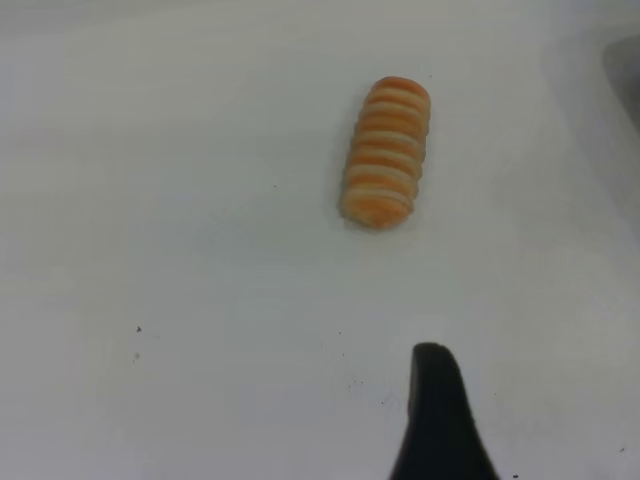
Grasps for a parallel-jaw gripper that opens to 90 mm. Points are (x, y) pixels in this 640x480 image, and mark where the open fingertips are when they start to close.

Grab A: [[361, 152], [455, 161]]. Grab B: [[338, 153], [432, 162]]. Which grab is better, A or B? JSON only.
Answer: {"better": "B", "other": "finger_hits_object"}

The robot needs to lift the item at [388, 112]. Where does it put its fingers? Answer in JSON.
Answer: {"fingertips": [[338, 146], [433, 167]]}

